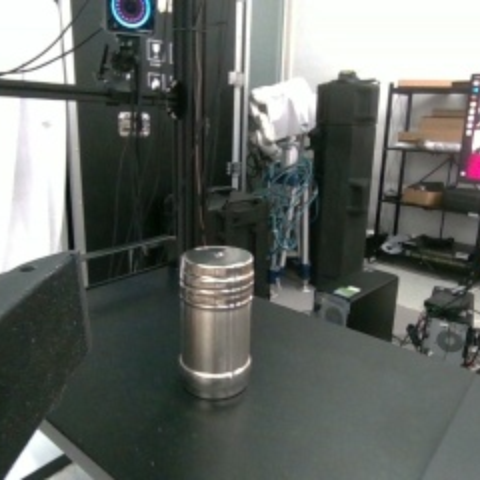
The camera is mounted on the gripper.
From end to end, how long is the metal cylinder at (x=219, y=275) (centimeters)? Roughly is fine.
Best guess, 8 cm.
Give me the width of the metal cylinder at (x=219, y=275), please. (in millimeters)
It's about 37 mm across.
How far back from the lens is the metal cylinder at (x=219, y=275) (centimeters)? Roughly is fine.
22 cm from the camera.
